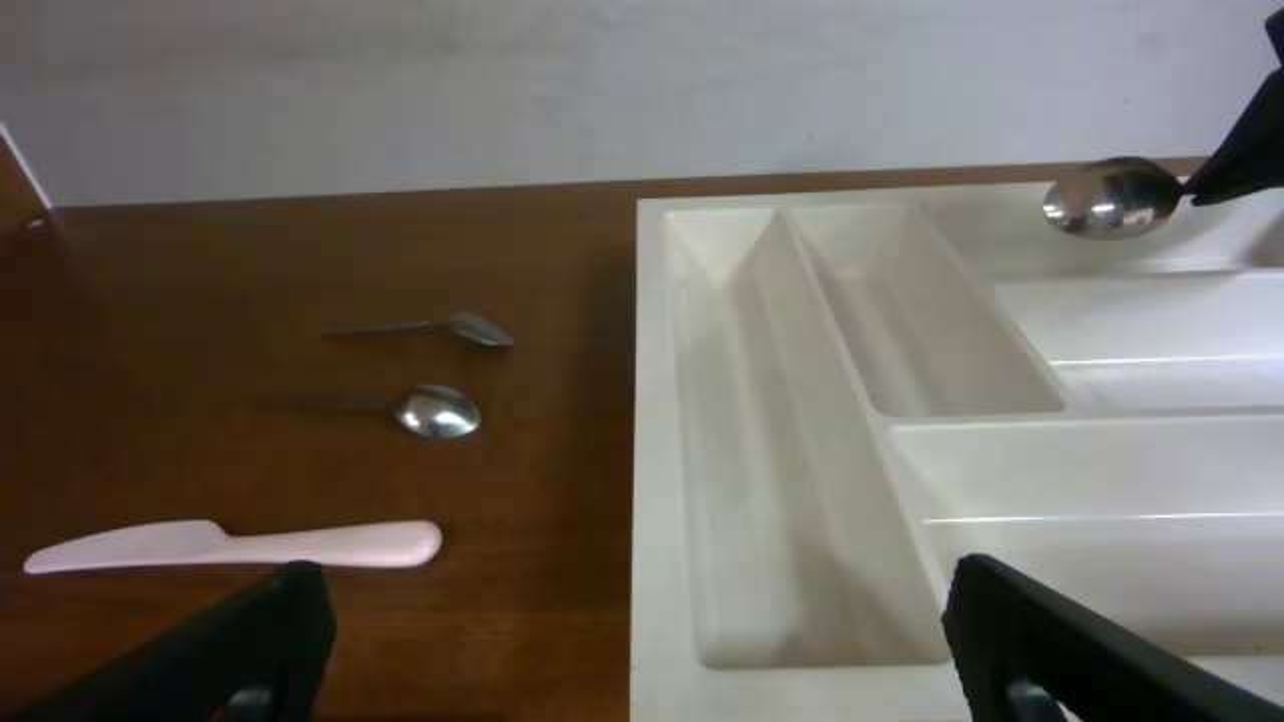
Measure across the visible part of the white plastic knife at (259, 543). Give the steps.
Physical size ≈ 17.5 cm
Edge pixels: (46, 547), (439, 541)
Size in pixels = sqrt((439 - 46)^2 + (547 - 541)^2) = 393 px
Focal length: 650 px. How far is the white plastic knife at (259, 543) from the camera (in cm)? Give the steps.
Distance from the camera = focal length * physical size / size in pixels = 650 * 17.5 / 393 = 28.9 cm
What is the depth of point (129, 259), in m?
0.506
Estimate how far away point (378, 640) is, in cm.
24.3
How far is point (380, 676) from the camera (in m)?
0.232
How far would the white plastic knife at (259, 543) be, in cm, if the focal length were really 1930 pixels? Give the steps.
Distance from the camera = focal length * physical size / size in pixels = 1930 * 17.5 / 393 = 85.9 cm
